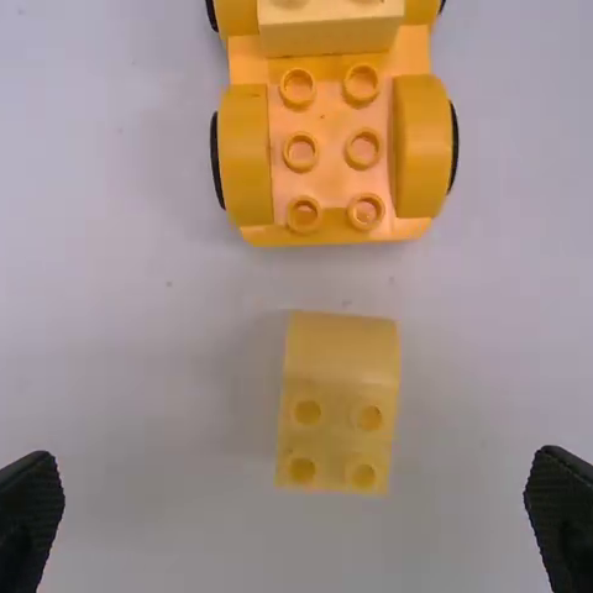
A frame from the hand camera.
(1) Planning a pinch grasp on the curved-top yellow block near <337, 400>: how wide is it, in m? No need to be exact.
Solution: approximately 0.03 meters
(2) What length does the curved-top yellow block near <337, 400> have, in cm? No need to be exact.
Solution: approximately 5 centimeters
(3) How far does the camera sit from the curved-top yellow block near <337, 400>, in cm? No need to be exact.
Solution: approximately 13 centimeters
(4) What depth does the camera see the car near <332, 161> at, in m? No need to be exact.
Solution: approximately 0.12 meters
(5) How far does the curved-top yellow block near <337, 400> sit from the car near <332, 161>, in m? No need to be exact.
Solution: approximately 0.06 meters
